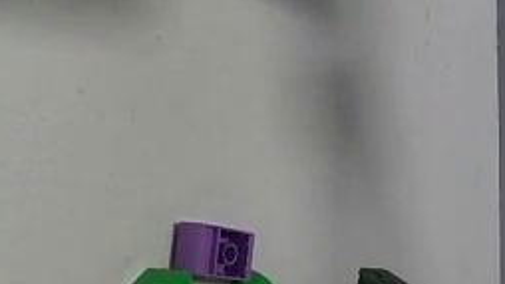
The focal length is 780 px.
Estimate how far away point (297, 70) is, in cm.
57.5
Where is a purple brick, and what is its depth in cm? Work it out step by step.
Location: (215, 253)
Edges: (209, 279), (216, 228)
Size in pixels = √((216 − 209)² + (279 − 228)²) = 51 px
Real size ≈ 3.1 cm
Depth = focal length × real size / size in pixels = 780 × 3.1 / 51 = 47.4 cm
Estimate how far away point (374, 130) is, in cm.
65.6
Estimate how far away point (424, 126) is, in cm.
72.0
